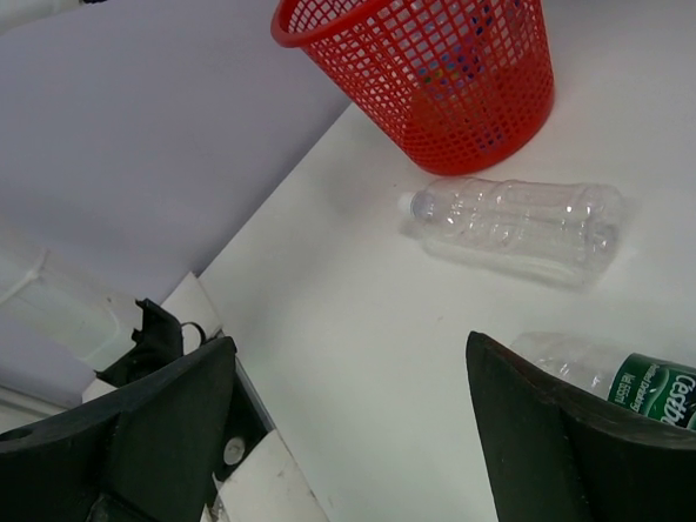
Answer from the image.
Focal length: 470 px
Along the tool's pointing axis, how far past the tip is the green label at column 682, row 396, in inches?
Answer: 0.9 inches
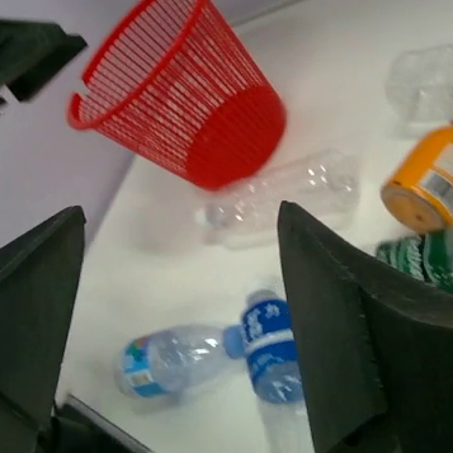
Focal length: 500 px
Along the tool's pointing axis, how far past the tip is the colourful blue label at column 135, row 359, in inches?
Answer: 3.5 inches
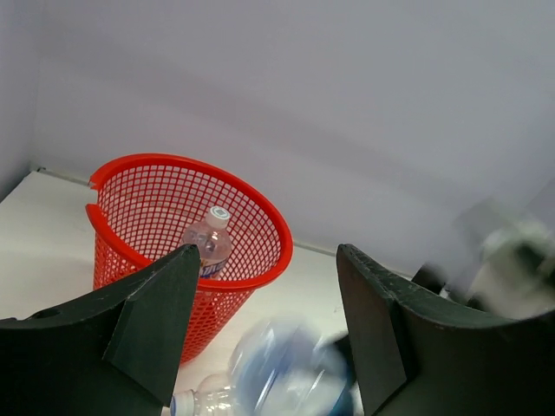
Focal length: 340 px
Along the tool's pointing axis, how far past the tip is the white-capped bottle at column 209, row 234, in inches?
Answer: 7.4 inches
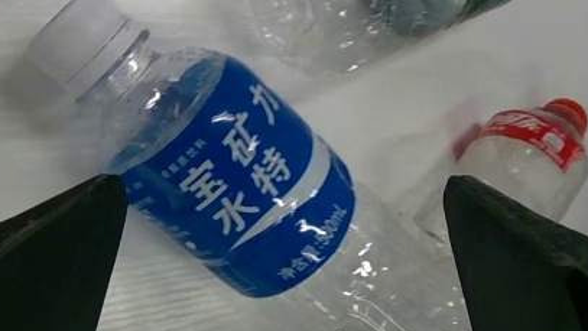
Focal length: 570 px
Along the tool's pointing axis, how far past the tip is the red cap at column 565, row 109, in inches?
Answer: 5.7 inches
